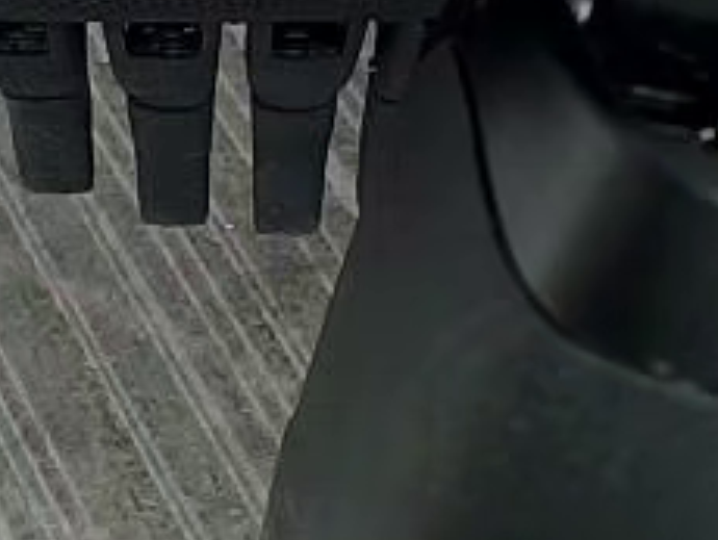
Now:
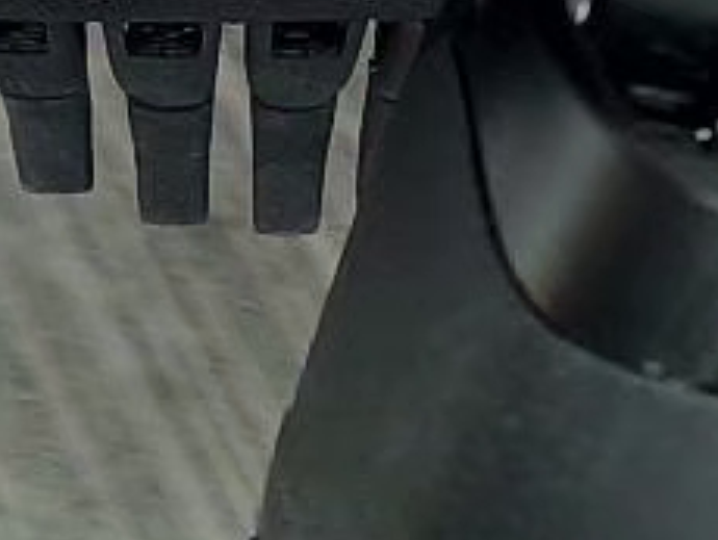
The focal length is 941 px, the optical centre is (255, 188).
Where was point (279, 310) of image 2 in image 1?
hidden
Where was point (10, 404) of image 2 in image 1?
[107, 467]
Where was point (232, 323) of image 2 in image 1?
hidden
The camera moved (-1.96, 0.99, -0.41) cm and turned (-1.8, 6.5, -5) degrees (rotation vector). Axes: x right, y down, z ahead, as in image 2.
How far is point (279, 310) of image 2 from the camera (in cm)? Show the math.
In image 1: hidden, so can't triangulate
Depth by eye ≈ 55.1 cm
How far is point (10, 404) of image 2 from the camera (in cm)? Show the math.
In image 1: (107, 467)
Lens distortion: small
With the camera's turn undone = (107, 467) rotated by (1.8, -6.5, 5) degrees = (-26, 423)
Shift in x = -26 − 10 = -36 px
Pixels from centre = -26 − 255 = -281 px
Depth = (focal length × move right − pixels from centre × move ahead) ÷ shift = (941 × (-1.96) − (-281) × (-0.41)) ÷ (-36) = (-1844.36 − 115.21) ÷ (-36) = -1959.57 ÷ (-36) = 54.4 cm
